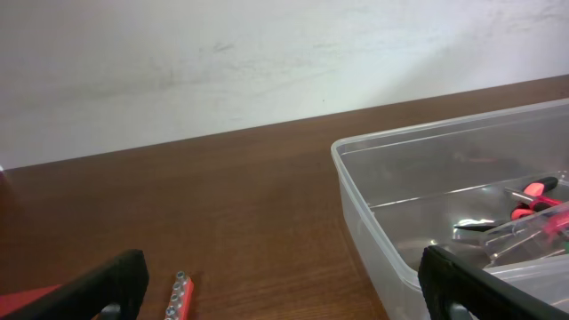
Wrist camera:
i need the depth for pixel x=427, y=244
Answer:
I'd estimate 0.302 meters.
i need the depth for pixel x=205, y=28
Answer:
I'd estimate 0.531 meters.
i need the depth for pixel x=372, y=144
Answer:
I'd estimate 0.317 meters.
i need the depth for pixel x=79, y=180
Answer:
I'd estimate 0.526 meters.
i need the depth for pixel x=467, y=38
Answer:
I'd estimate 0.594 meters.
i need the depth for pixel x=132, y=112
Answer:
I'd estimate 0.585 meters.
